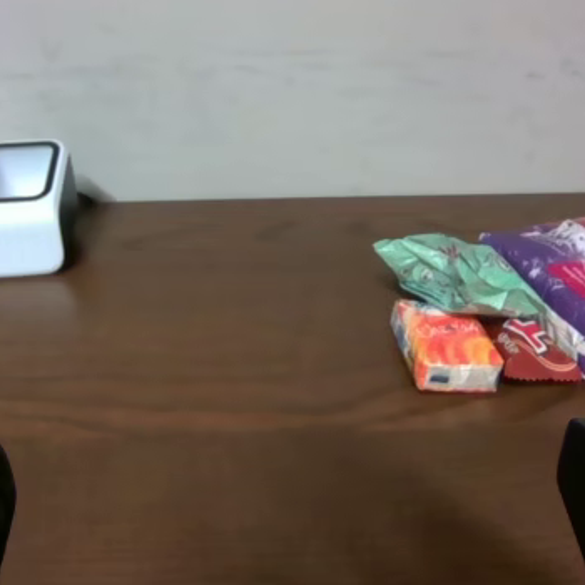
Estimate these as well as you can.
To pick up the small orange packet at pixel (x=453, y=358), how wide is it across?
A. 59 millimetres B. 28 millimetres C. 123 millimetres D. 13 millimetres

A.

